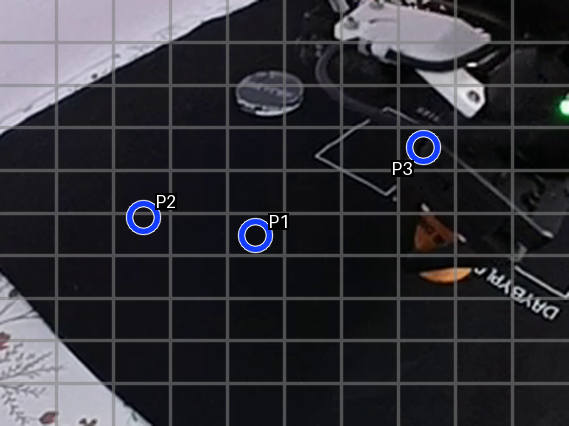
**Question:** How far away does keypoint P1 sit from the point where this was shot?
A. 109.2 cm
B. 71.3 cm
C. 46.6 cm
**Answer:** C

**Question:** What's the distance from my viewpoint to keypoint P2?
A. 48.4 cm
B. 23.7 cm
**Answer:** A

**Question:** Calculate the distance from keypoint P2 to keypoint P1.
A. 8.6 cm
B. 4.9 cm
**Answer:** A

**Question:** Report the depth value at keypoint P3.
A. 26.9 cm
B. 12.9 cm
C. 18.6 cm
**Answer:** A

